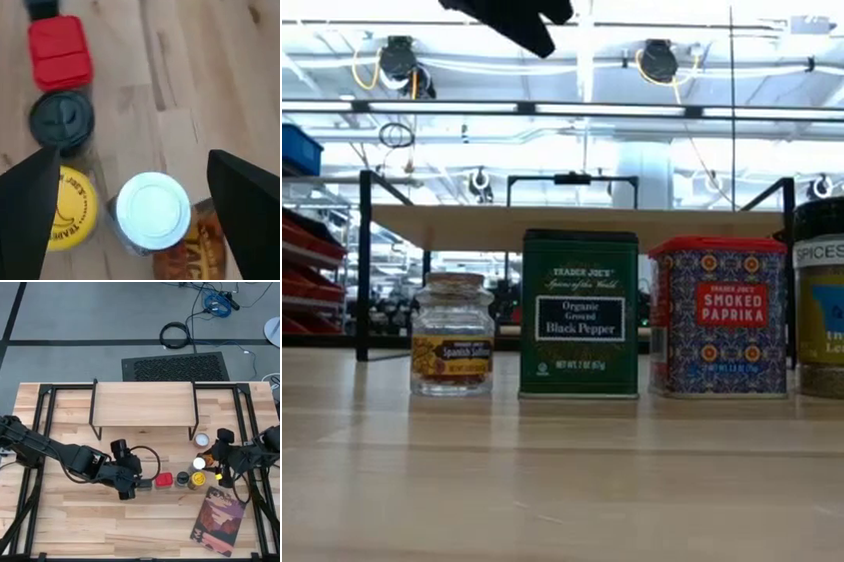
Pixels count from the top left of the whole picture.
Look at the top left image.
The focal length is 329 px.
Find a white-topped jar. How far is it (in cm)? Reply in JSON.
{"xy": [153, 210], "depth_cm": 19.3}
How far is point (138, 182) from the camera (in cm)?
20.1
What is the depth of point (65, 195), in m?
0.196
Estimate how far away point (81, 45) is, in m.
0.268
